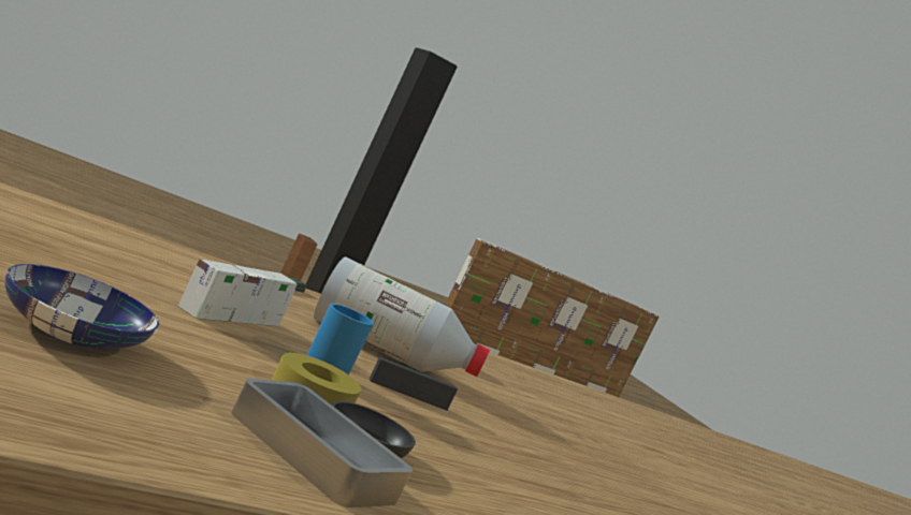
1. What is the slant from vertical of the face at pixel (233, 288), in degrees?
0
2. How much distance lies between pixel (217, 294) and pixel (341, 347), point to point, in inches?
4.2
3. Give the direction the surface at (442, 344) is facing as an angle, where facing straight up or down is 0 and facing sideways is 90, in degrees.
84
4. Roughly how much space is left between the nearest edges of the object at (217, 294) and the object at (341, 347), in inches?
2.6
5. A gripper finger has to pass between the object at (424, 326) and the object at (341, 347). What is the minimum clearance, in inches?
4.3
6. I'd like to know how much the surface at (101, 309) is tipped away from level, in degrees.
38
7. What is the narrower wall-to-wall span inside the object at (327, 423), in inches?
1.9
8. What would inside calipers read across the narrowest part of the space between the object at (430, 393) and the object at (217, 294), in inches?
3.8
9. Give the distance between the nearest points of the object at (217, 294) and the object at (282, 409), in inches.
6.2
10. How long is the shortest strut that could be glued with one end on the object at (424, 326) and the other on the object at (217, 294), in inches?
2.4
